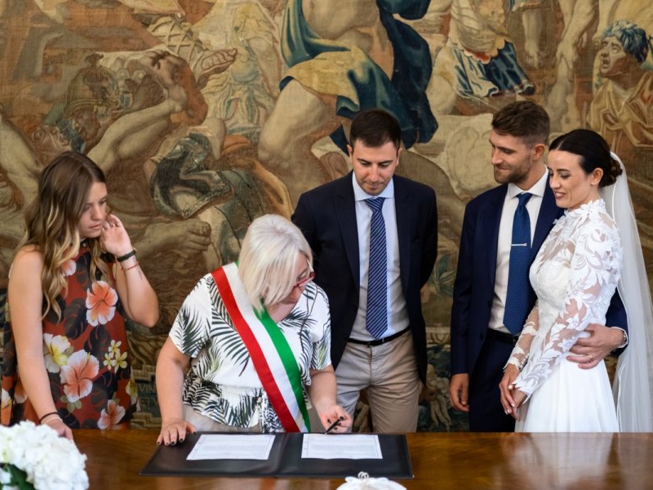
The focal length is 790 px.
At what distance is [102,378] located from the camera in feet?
11.6

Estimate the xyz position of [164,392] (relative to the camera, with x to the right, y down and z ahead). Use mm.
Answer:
(-633, 576, 3084)

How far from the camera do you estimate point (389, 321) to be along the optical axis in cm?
428

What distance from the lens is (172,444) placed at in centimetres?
289

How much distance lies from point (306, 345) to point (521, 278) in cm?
124

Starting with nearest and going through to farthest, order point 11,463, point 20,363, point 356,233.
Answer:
point 11,463 < point 20,363 < point 356,233

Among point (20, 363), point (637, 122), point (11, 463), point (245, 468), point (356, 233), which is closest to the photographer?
point (11, 463)

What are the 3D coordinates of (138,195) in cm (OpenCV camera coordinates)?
(-134, -35, 560)

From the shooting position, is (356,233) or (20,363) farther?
(356,233)

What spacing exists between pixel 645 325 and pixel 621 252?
0.53 m

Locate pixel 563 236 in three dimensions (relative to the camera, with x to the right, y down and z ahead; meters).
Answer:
(1.08, -0.04, 3.58)

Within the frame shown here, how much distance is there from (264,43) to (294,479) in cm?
371

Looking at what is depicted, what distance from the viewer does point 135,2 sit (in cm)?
552

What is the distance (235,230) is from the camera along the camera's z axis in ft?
18.4

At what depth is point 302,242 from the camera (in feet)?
10.3

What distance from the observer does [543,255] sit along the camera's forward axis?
3690 millimetres

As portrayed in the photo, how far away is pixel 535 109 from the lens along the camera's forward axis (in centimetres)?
402

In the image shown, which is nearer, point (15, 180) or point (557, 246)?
point (557, 246)

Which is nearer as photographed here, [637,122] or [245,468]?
[245,468]

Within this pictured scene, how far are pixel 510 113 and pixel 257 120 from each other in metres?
2.14

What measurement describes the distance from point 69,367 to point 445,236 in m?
2.98

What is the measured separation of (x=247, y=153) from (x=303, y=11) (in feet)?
3.48

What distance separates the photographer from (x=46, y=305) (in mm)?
3388
